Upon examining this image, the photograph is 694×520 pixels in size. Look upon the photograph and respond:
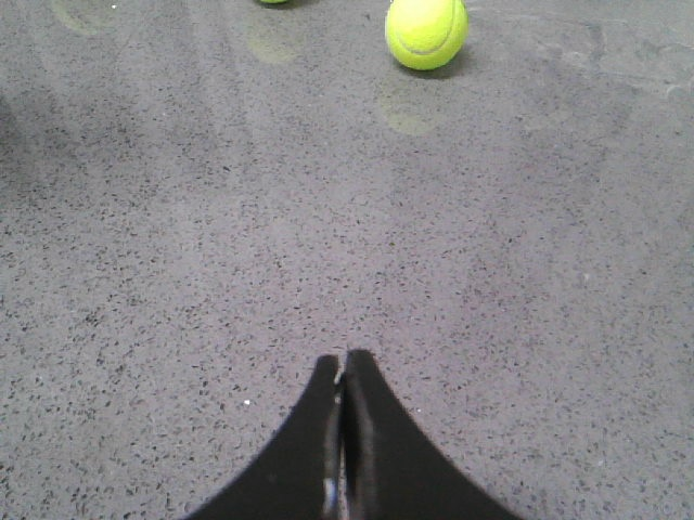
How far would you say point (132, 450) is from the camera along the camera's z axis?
0.233 m

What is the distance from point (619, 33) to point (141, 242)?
1.635 ft

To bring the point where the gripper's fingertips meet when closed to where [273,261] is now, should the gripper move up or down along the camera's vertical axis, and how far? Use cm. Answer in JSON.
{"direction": "up", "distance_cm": 2.4}

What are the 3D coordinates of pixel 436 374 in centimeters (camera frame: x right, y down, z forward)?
(4.6, 6.3, 26.5)

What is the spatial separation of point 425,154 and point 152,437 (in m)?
0.255

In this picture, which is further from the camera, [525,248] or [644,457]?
[525,248]

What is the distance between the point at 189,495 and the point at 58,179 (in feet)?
0.737

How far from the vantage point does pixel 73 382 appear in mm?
252

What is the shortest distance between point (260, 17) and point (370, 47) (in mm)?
112

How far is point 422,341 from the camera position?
0.910 feet

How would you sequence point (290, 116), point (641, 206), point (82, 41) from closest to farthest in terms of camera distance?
1. point (641, 206)
2. point (290, 116)
3. point (82, 41)

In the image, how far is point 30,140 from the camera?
0.369m

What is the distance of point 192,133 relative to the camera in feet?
1.262

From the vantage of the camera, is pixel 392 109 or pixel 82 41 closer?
pixel 392 109

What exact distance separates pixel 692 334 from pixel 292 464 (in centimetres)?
29.4

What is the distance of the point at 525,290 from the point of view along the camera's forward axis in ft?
1.000

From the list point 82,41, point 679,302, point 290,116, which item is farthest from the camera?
point 82,41

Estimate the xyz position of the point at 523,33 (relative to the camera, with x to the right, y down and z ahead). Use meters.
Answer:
(0.175, -0.208, 0.523)

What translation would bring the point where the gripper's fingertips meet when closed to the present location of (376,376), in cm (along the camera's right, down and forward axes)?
(0.3, -0.8, -1.7)

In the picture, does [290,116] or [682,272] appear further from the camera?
[290,116]

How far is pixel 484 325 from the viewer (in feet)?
0.942

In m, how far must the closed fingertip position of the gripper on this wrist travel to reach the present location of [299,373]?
0.150

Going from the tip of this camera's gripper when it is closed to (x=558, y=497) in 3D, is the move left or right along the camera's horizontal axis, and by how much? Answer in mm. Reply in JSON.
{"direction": "right", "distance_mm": 89}

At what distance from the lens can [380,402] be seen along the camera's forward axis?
0.298 feet

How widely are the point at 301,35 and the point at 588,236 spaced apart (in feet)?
1.017

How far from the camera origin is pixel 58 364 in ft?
0.846

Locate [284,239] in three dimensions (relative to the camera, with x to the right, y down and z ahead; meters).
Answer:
(-0.035, -0.005, 0.320)
